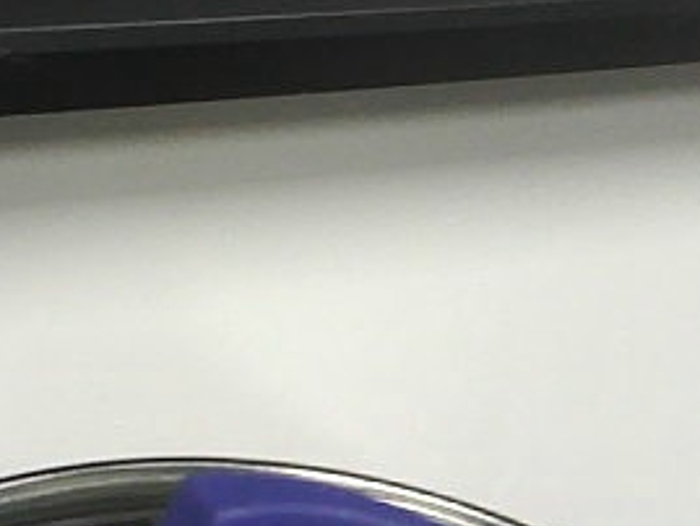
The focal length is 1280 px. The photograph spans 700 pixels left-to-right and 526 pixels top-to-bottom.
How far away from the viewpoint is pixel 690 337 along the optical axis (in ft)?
1.74

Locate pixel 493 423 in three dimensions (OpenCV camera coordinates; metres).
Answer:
(0.055, 0.062, 0.499)

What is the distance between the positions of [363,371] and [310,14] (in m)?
0.16

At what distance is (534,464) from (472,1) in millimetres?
216

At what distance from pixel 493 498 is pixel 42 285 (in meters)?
0.21

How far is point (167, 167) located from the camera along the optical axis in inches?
15.94

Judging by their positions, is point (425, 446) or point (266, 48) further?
point (425, 446)

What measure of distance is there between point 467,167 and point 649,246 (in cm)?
9.2

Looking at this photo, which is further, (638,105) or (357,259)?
(638,105)

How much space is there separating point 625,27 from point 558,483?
20.8cm

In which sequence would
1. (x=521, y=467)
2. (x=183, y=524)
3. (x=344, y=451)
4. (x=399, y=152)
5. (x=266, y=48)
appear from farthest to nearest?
(x=521, y=467) > (x=344, y=451) > (x=399, y=152) > (x=266, y=48) > (x=183, y=524)

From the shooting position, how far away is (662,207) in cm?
50.3

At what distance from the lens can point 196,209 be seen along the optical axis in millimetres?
414

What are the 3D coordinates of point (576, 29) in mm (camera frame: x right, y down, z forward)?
(65, -67, 381)

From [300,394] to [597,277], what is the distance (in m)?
0.13

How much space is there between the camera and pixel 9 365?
1.310ft

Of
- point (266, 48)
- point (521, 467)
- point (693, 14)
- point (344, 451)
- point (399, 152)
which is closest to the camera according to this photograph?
point (266, 48)

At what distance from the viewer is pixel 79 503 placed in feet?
0.58

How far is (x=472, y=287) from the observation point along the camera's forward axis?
0.47 m

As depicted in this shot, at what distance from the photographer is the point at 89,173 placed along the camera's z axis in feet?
1.29

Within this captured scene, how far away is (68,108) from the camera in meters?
0.32

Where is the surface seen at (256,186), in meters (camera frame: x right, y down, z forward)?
(-0.031, -0.025, 0.421)
